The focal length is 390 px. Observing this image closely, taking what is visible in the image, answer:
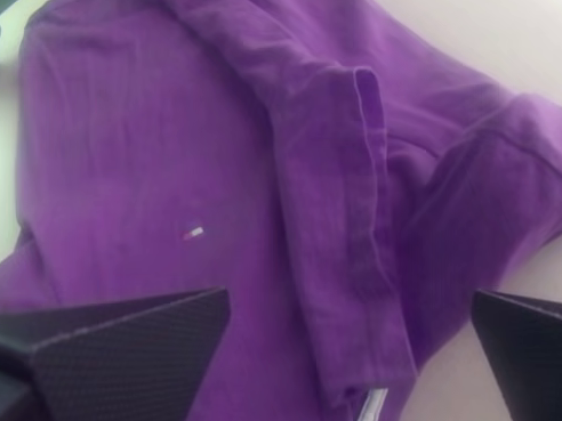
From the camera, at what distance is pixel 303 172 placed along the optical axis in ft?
0.64

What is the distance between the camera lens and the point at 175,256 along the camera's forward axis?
21.3 centimetres

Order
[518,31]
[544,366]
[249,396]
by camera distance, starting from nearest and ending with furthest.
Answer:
[544,366] < [249,396] < [518,31]

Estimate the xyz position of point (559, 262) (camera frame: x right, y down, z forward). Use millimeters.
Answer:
(143, 29, 166)

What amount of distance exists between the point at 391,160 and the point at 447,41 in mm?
134

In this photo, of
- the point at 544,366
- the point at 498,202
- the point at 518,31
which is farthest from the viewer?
the point at 518,31

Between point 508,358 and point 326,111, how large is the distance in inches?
5.82

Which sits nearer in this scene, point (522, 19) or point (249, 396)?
point (249, 396)

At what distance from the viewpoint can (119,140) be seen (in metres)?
0.26

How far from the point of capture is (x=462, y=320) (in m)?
0.14

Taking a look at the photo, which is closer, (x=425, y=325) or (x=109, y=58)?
(x=425, y=325)

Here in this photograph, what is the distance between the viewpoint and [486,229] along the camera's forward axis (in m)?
0.13

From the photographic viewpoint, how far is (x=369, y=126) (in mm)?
195

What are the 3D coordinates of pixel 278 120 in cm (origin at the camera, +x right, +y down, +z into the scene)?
(-0.2, -4.9, 21.3)

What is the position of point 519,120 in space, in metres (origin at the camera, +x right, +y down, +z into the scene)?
(0.089, -0.035, 0.126)

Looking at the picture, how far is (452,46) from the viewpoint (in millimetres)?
246

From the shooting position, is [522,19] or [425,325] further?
[522,19]

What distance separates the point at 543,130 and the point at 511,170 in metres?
0.02

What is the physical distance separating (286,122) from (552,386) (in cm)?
17.8

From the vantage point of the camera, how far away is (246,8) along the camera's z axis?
0.27m

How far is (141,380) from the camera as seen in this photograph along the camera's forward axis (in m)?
0.07

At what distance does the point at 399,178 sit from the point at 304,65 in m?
0.09

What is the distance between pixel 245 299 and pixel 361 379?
0.07m
